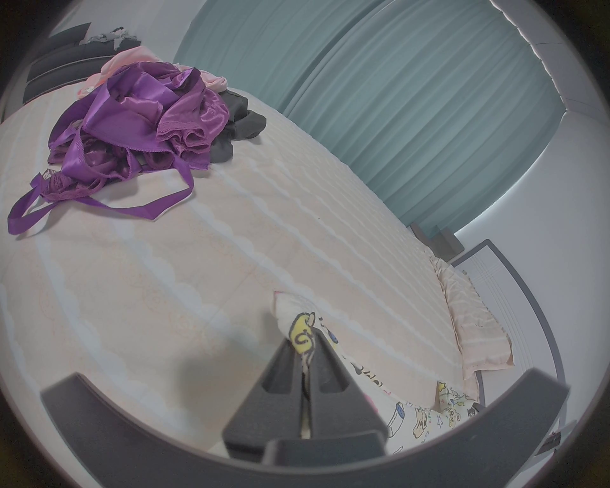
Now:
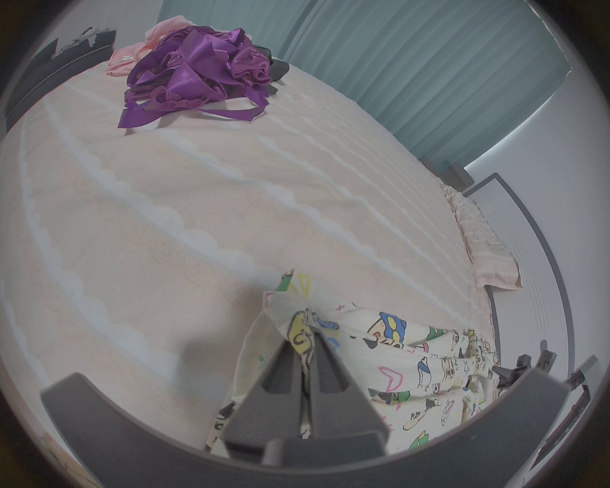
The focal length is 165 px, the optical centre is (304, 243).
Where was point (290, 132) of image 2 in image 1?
[214, 237]
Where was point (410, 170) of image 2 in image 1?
[398, 251]
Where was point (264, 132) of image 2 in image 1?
[163, 244]
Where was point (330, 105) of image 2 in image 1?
[314, 172]
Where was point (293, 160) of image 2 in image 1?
[188, 308]
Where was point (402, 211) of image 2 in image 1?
[377, 344]
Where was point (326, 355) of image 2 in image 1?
on the gripper
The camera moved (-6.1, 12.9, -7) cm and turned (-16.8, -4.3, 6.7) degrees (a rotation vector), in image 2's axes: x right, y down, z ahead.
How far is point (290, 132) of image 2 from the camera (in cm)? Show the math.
In image 1: (214, 237)
Lens distortion: too large to triangulate
Estimated depth ≈ 22.4 cm
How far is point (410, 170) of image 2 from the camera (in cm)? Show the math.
In image 1: (398, 251)
Lens distortion: too large to triangulate
Estimated depth ≈ 54.4 cm
